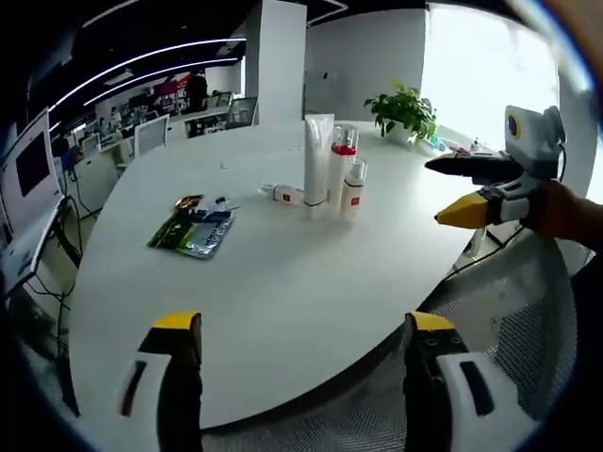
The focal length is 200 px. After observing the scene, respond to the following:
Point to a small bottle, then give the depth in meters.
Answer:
(354, 186), 0.308 meters

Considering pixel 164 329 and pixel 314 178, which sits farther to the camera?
pixel 314 178

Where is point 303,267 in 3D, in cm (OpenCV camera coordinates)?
(-0.2, 5.9, 27.7)

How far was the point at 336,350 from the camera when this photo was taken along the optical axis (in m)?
0.187

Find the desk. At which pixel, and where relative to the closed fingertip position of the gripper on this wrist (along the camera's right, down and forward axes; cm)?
[283,282], offset (-2.7, 2.5, 13.2)

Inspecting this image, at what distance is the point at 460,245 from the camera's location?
0.323 metres

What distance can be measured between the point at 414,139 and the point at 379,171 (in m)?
0.569

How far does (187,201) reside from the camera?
395 mm

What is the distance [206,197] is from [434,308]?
1.610 feet

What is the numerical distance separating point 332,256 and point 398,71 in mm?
2806

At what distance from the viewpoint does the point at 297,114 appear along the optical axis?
288.6 cm

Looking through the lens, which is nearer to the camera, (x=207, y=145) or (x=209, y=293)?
(x=209, y=293)

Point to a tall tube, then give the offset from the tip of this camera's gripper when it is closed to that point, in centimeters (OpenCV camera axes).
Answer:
(317, 165), offset (2.3, -14.5, 17.3)

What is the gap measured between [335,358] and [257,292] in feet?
0.417

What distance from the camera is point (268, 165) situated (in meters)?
0.558

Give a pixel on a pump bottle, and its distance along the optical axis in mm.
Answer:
(341,165), 325 mm

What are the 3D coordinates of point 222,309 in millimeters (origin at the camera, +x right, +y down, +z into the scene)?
(-102, 104, 217)

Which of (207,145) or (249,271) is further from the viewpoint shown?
(207,145)

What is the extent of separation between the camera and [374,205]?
0.413 metres

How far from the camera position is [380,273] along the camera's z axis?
27.2cm

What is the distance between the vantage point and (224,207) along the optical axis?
383 millimetres
